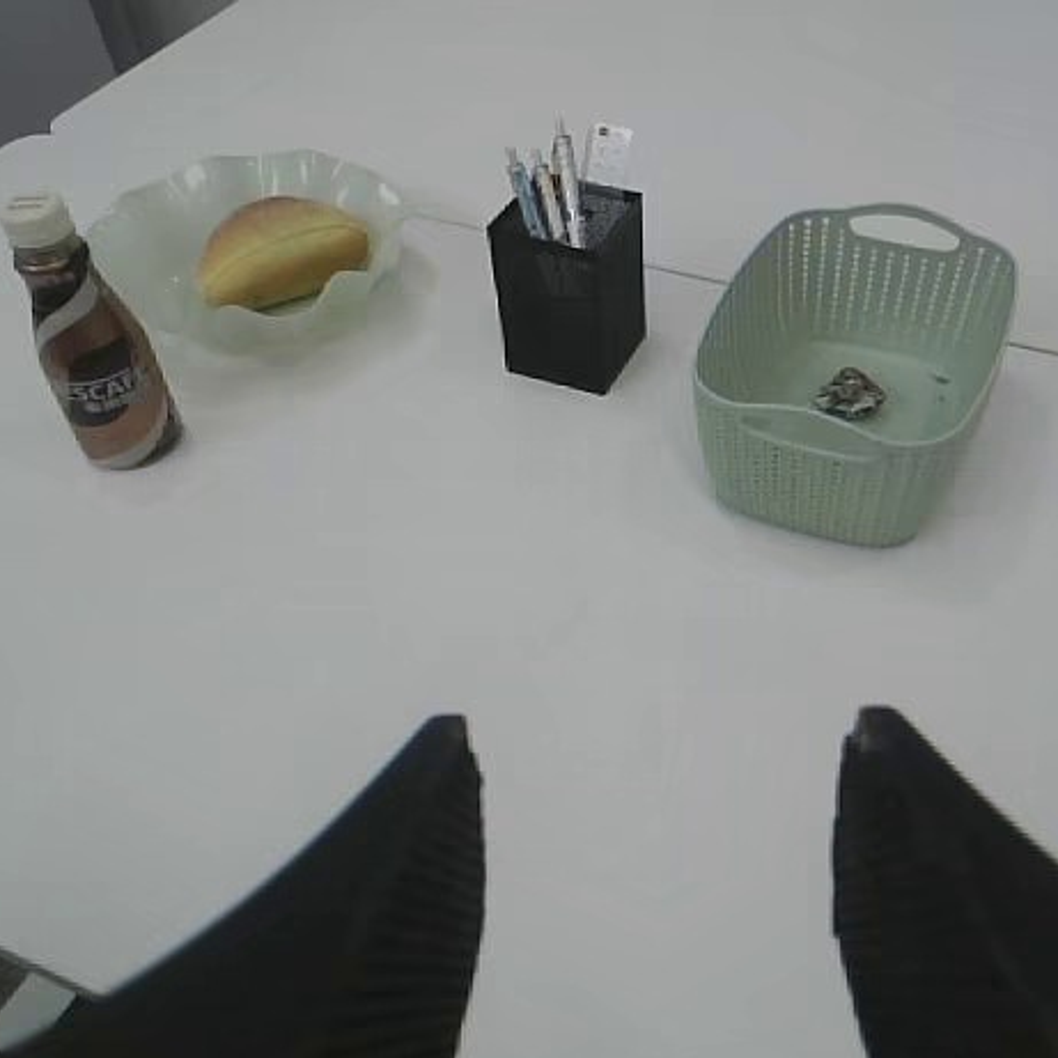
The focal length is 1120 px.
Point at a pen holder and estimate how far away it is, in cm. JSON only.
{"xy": [572, 304], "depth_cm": 68.1}
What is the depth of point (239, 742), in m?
0.542
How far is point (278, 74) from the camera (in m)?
1.060
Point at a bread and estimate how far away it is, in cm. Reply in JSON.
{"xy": [276, 251], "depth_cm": 76.0}
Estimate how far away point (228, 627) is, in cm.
59.2
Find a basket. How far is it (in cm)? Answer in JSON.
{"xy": [827, 299], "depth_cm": 73.7}
